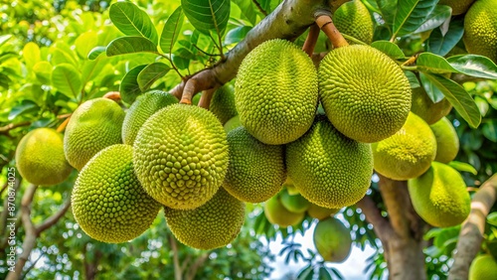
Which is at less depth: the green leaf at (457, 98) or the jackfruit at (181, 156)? jackfruit
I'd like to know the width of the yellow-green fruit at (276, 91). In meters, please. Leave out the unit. 0.20
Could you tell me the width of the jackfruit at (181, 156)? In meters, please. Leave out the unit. 0.25
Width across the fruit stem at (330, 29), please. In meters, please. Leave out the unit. 0.03
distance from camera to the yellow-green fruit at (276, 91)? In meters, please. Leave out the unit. 1.67
